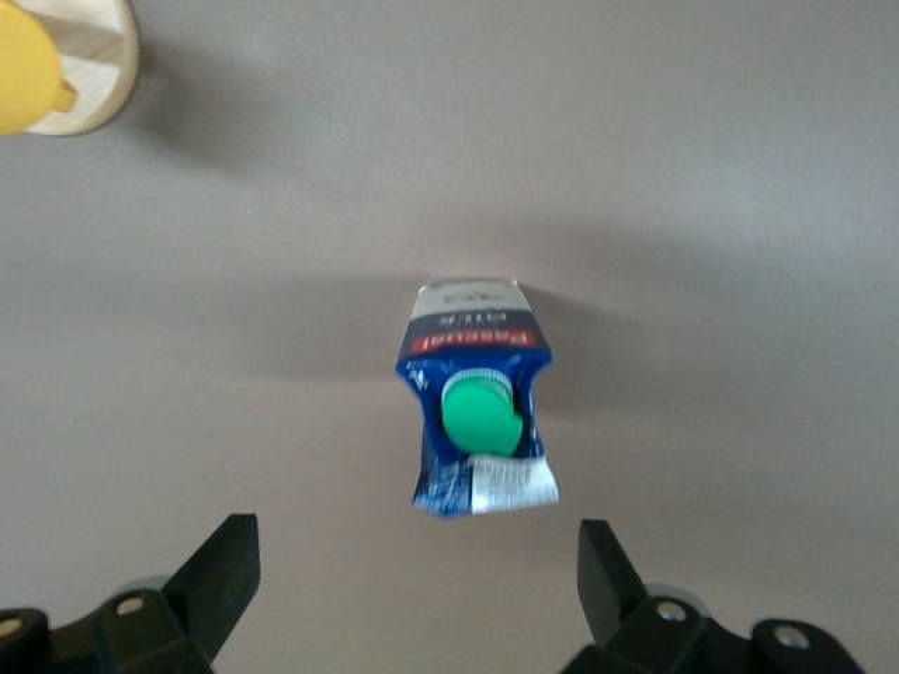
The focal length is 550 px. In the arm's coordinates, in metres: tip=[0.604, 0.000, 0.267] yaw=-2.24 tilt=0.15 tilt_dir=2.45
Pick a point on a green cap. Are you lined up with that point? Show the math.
Green cap: pixel (482, 424)
Where the gripper would land: (430, 444)
Offset right in the image: about 0.022 m
Offset up in the image: about 0.014 m
Image right, in the arm's axes = (cos(yaw), sin(yaw)) = (cos(-2.24), sin(-2.24)) = (-0.620, -0.784)
Image up, in the arm's axes = (-sin(yaw), cos(yaw)) = (0.784, -0.620)
Move = offset right * image right + offset up * image up = 0.022 * (-0.620, -0.784) + 0.014 * (0.784, -0.620) = (-0.003, -0.026) m
Target = tip + move = (0.604, 0.000) + (-0.003, -0.026) = (0.601, -0.026) m
Distance to move = sqrt((-0.003)^2 + (-0.026)^2) = 0.026 m
Lined up (within 0.02 m)? 0.026 >= 0.02, so no
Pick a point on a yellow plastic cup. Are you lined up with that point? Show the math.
Yellow plastic cup: pixel (35, 90)
Where the gripper would land: (430, 444)
Offset right in the image: about -0.183 m
Offset up in the image: about 0.157 m
Image right, in the arm's axes = (cos(yaw), sin(yaw)) = (cos(-2.24), sin(-2.24)) = (-0.620, -0.784)
Image up, in the arm's axes = (-sin(yaw), cos(yaw)) = (0.784, -0.620)
Move = offset right * image right + offset up * image up = -0.183 * (-0.620, -0.784) + 0.157 * (0.784, -0.620) = (0.237, 0.046) m
Target = tip + move = (0.604, 0.000) + (0.237, 0.046) = (0.841, 0.046) m
Distance to move = sqrt(0.237^2 + 0.046^2) = 0.241 m
Lined up (within 0.02 m)? 0.241 >= 0.02, so no
